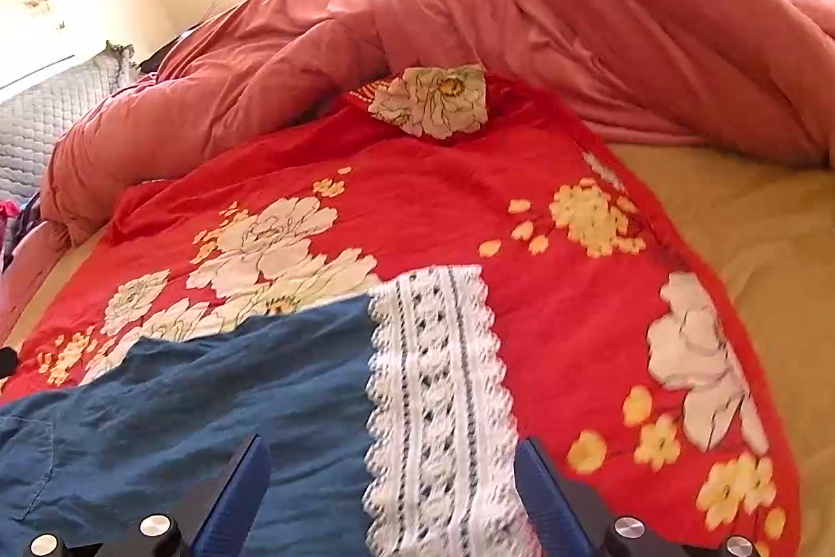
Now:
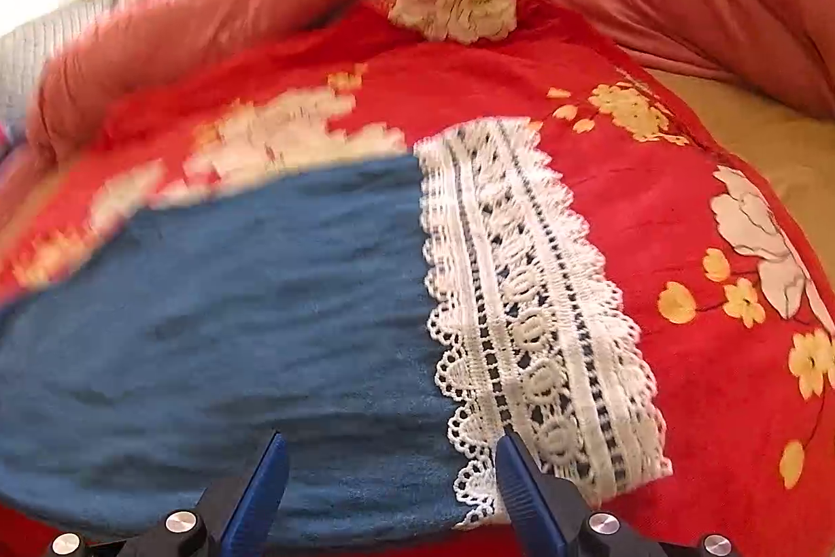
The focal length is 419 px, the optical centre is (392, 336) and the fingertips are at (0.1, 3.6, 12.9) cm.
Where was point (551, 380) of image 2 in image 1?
[436, 554]
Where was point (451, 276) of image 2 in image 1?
[387, 451]
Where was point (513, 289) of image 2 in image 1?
[429, 472]
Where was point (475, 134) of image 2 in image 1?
[426, 283]
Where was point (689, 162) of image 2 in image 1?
[638, 278]
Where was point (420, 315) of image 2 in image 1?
[359, 489]
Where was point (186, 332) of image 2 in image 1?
[183, 476]
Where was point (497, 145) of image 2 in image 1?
[445, 302]
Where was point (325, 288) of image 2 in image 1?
[290, 452]
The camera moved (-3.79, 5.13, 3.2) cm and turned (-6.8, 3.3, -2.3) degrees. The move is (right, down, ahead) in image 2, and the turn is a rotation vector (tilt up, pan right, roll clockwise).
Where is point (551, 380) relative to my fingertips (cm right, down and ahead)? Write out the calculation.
Same point in image 1: (436, 554)
Lens distortion: large, but it mostly cancels out here
Without the rotation = (436, 554) rotated by (6.8, -3.3, 2.3) degrees = (403, 495)
Shift in x = 403 - 551 = -148 px
Pixels from centre = 403 - 392 = 11 px
Depth = (focal length × move right - pixels from centre × move ahead) / shift = (419 × (-3.79) - 11 × 3.2) / (-148) = (-1588.01 - 35.2) / (-148) = -1623.21 / (-148) = 11.0 cm
Right of the camera ≈ 4.4 cm
Down from the camera ≈ 1.2 cm
Offset = (right, down, depth) - fingertips = (4.4, 1.2, 11.0) - (0.1, 3.6, 12.9) = (4.3, -2.4, -1.9) cm
Between the fingers? no
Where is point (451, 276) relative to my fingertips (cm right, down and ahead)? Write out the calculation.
Same point in image 1: (387, 451)
Lens distortion: small
Without the rotation = (387, 451) rotated by (6.8, -3.3, 2.3) degrees = (360, 398)
Shift in y = 398 - 276 = 122 px
Pixels from centre = 398 - 336 = 62 px
Depth = (focal length × move down - pixels from centre × move ahead) / shift = (419 × 5.13 - 62 × 3.2) / 122 = (2149.47 - 198.4) / 122 = 1951.07 / 122 = 16.0 cm
Right of the camera = (x - centre x) × depth / focal length = (451 - 392) × 16.0 / 419 = 2.3 cm
Down from the camera = (y - centre y) × depth / focal length = (276 - 336) × 16.0 / 419 = -2.3 cm
Offset = (right, down, depth) - fingertips = (2.3, -2.3, 16.0) - (0.1, 3.6, 12.9) = (2.2, -5.9, 3.1) cm
Between the fingers? no
